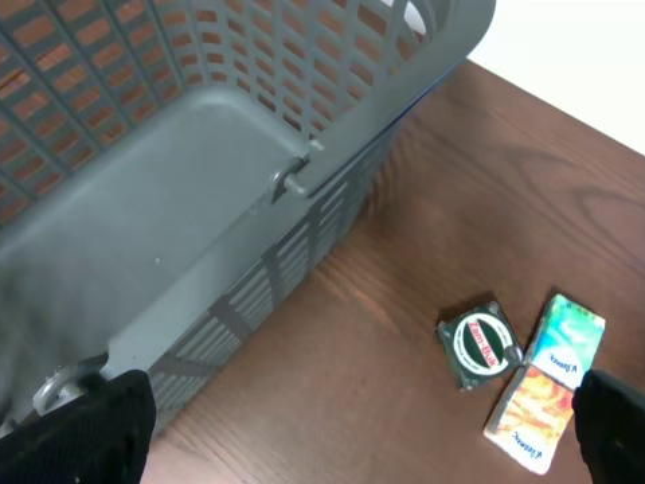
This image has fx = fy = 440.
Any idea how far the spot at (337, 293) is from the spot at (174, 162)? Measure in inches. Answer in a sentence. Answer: The spot at (337, 293) and the spot at (174, 162) are 9 inches apart.
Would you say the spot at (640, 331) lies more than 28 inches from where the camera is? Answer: No.
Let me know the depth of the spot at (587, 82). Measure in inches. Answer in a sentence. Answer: The camera's distance to the spot at (587, 82) comes out to 19 inches.
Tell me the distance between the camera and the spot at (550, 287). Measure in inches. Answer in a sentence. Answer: The camera sees the spot at (550, 287) at a depth of 17 inches.
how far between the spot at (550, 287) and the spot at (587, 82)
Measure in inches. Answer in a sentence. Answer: The distance from the spot at (550, 287) to the spot at (587, 82) is 10 inches.
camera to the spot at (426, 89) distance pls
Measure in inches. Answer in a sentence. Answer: Looking through the camera, the spot at (426, 89) is about 8 inches away.
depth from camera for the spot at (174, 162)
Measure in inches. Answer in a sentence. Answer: The spot at (174, 162) appears at a camera distance of 19 inches.
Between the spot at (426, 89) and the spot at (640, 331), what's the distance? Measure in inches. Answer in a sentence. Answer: From the spot at (426, 89) to the spot at (640, 331) it is 15 inches.
